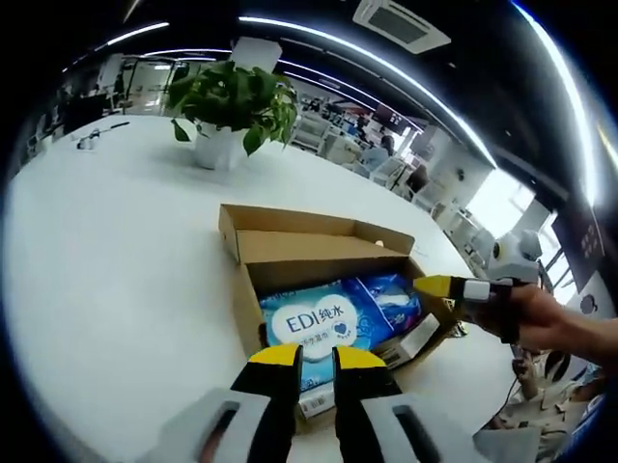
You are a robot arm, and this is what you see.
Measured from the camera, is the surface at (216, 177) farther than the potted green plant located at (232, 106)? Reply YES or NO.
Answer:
YES
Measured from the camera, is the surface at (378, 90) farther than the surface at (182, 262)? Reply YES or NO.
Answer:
YES
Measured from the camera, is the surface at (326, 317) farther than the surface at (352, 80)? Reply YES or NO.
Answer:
NO
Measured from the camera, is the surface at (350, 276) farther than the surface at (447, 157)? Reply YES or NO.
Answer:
NO
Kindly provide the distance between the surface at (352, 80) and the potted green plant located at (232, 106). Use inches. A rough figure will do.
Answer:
241
